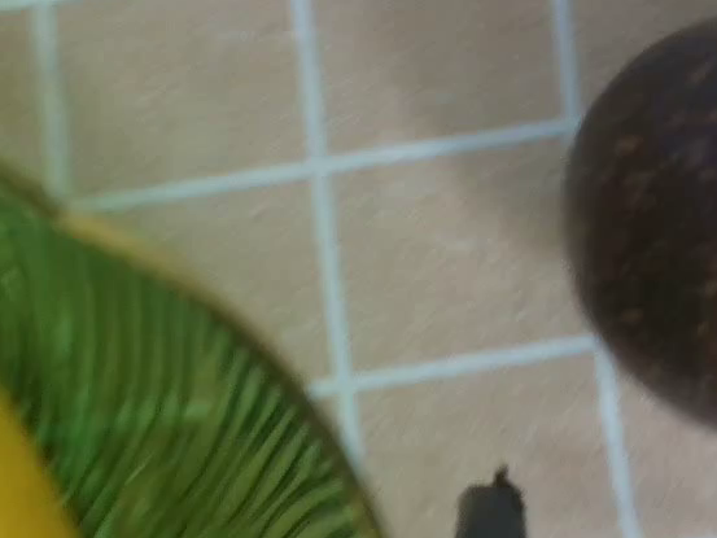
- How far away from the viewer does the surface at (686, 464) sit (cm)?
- 22.7 cm
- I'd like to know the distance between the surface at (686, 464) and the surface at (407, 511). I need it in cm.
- 5.5 cm
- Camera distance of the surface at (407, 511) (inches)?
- 8.9 in
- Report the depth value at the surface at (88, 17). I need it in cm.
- 23.5 cm
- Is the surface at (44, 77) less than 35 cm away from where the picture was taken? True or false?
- true
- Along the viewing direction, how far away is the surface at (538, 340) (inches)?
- 9.0 in
